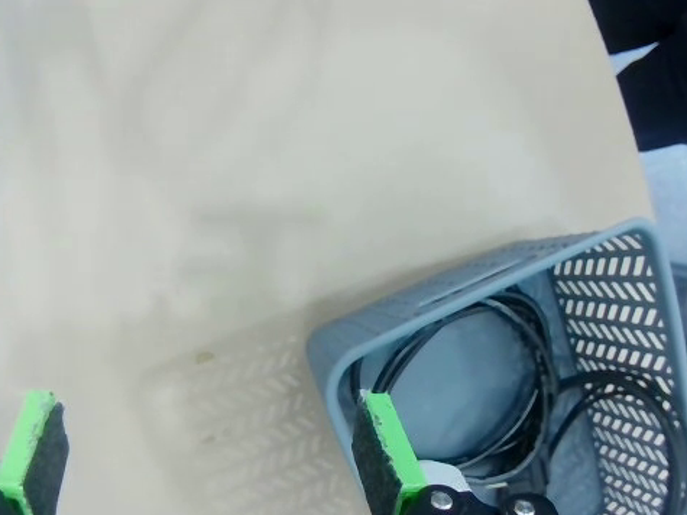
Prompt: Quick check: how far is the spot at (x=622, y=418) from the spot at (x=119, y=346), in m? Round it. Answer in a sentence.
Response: The segment joining the spot at (x=622, y=418) and the spot at (x=119, y=346) has a length of 0.38 meters.

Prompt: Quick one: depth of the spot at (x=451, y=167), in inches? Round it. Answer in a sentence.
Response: From the viewpoint of this photo, the spot at (x=451, y=167) is 14 inches away.

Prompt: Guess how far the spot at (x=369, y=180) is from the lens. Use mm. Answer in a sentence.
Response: From the viewpoint of this photo, the spot at (x=369, y=180) is 358 millimeters away.

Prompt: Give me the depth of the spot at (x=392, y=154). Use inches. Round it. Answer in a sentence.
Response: The spot at (x=392, y=154) lies at roughly 14 inches from the camera.

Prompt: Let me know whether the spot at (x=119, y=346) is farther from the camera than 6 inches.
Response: yes

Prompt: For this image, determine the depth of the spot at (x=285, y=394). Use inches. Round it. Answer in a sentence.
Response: The distance between the lens and the spot at (x=285, y=394) is 14 inches.

